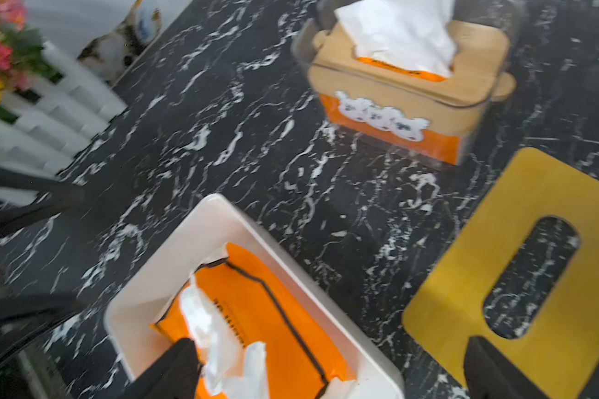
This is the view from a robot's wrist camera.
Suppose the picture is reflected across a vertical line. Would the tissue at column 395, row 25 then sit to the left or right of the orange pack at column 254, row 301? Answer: left
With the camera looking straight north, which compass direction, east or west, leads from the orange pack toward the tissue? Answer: east
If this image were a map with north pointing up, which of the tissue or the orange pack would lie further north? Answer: the tissue
